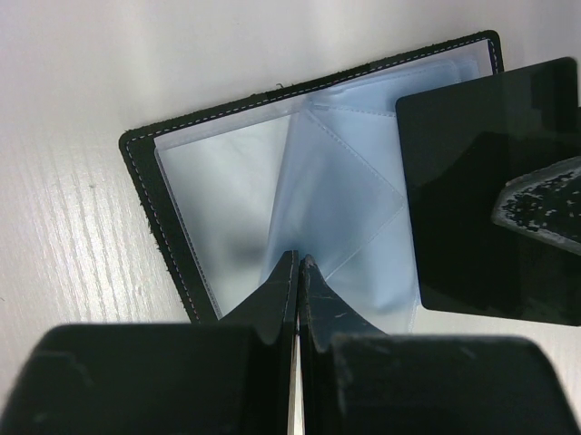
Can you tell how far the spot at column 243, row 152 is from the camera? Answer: It's roughly 143 mm from the lens.
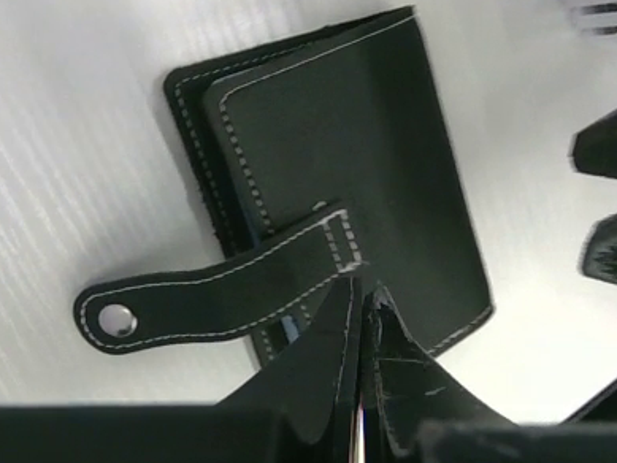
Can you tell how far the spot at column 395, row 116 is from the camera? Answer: It's roughly 180 mm from the lens.
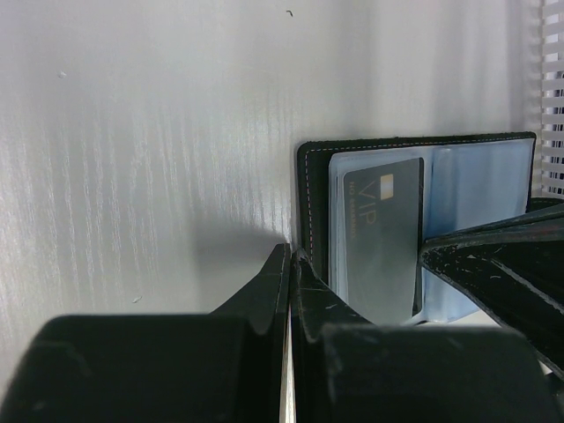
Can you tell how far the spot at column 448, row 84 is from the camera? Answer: It's roughly 171 mm from the lens.
